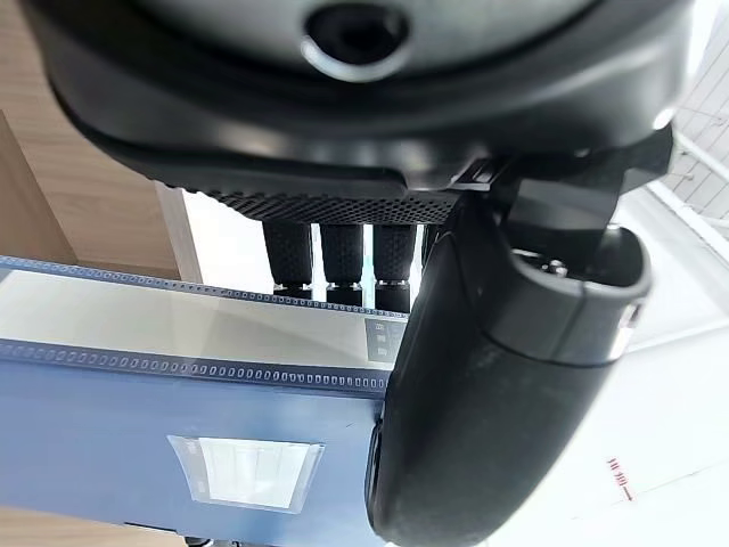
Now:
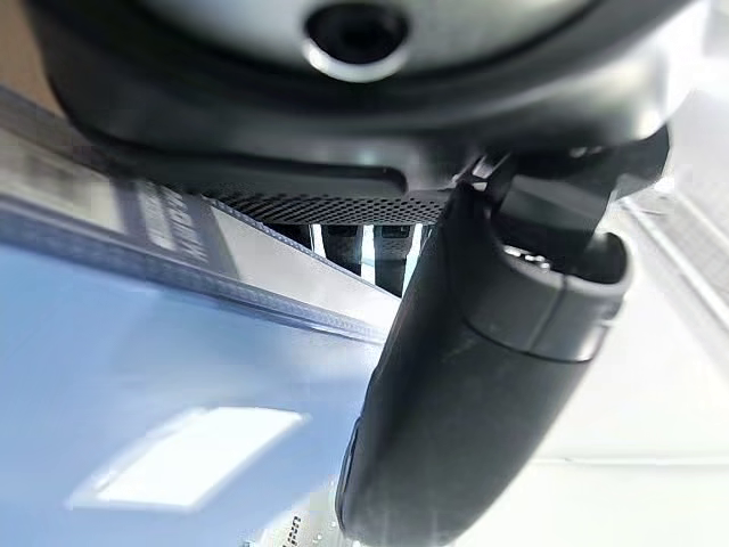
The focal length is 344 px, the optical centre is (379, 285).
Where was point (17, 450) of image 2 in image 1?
[16, 448]
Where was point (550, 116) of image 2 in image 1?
on the gripper
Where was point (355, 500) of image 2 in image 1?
on the gripper
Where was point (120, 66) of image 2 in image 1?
on the gripper
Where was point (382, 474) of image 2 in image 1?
on the gripper
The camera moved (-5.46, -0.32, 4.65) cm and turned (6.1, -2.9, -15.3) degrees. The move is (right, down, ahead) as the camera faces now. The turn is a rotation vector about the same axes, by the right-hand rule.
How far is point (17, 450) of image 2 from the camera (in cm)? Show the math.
Same point in image 1: (16, 448)
Lens distortion: small
Corrected for the turn = (16, 448) rotated by (-6.1, 2.9, 15.3) degrees = (4, 384)
Shift in y = 384 - 450 = -66 px
Pixels from centre = 384 - 285 = 99 px
Depth = (focal length * move down - pixels from centre * move ahead) / shift = (344 * (-0.32) - 99 * 4.65) / (-66) = (-110.08 - 460.35) / (-66) = -570.43 / (-66) = 8.6 cm
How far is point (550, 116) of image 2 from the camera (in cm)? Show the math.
Same point in image 1: it moves with the camera, so can't triangulate
Estimated depth ~ 4.6 cm
